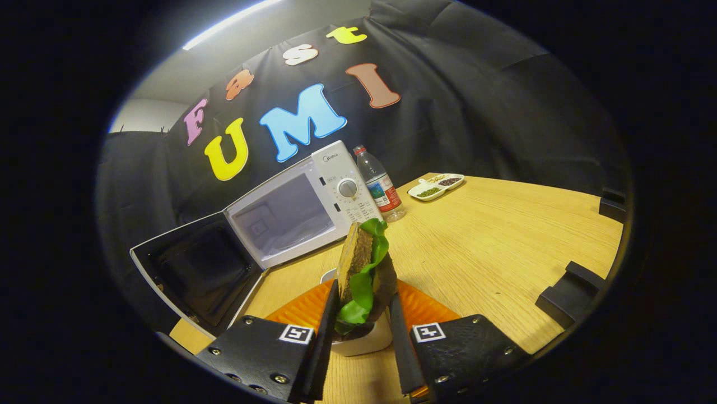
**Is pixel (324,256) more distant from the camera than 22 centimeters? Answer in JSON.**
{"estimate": true}

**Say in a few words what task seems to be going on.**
Putting food in the microwave

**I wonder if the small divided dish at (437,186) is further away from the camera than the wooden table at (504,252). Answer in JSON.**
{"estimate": true}

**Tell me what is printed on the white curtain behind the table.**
The curtain behind the table is black, not white, and it has colourful letters on it spelling "Fast UMI".

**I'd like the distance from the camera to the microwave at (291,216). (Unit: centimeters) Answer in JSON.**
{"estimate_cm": 48}

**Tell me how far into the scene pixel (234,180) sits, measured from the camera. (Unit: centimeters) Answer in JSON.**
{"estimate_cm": 72}

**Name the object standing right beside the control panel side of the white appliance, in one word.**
Bottle

